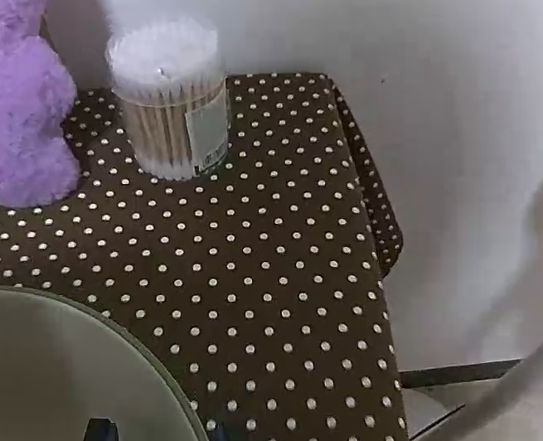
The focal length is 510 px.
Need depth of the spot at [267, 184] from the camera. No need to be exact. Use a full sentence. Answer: The spot at [267, 184] is at a depth of 27 cm.
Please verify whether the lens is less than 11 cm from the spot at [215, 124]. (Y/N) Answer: N.
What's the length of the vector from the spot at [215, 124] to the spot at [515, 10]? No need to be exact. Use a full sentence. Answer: The spot at [215, 124] and the spot at [515, 10] sit about 25 cm from each other.
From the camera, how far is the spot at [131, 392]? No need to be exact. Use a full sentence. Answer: Relative to the camera, the spot at [131, 392] sits at a depth of 11 cm.
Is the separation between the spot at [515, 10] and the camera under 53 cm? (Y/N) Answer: Y.
